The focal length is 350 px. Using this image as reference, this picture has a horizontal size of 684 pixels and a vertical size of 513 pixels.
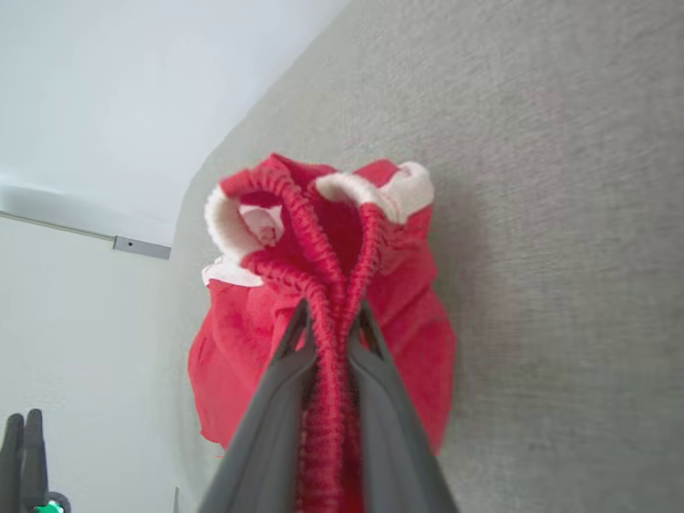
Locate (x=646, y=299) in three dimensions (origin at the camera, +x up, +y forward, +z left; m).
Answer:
(-0.014, 0.112, -0.098)

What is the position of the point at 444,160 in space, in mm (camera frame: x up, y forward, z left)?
(50, 184, -54)

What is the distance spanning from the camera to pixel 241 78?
563 mm

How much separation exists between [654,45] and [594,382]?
126 mm

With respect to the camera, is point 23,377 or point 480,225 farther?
point 23,377

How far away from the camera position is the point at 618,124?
129mm

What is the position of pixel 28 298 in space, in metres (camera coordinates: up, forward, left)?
(-0.089, 0.709, 0.656)

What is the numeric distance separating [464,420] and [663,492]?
66mm

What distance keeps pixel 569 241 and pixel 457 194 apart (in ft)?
0.184

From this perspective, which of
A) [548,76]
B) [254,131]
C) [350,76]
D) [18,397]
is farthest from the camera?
[18,397]

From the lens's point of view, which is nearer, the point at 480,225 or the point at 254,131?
the point at 480,225

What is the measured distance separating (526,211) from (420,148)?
0.075 m

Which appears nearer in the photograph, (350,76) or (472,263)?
(472,263)

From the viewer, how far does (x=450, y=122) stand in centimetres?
18.9

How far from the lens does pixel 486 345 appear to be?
147 mm

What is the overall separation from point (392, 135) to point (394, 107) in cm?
2.2

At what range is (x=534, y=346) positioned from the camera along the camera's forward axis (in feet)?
0.440

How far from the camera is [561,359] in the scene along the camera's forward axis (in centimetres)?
12.6

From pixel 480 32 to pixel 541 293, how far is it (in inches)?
5.86

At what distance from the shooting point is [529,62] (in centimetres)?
16.3

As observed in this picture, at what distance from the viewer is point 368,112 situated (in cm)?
25.1

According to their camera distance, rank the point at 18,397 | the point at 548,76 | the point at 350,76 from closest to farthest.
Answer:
the point at 548,76, the point at 350,76, the point at 18,397

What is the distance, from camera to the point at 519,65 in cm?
16.7
